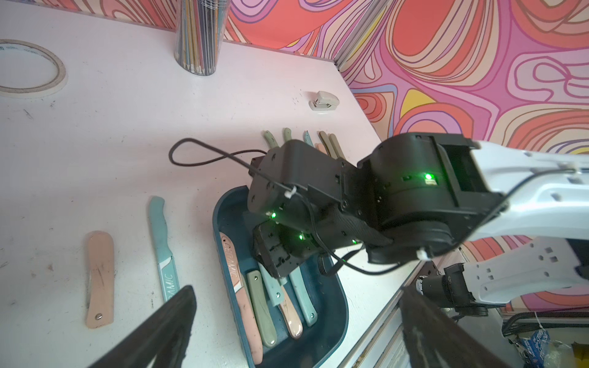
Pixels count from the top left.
Is the teal knife seen at <166, 266> left or right of the gripper, and by how much, in cm? A rough figure will do. left: 17
How far must I push the gripper forward so the fingertips line up with the teal knife seen at <166, 266>, in cm? A rough figure will do. Digits only. 13
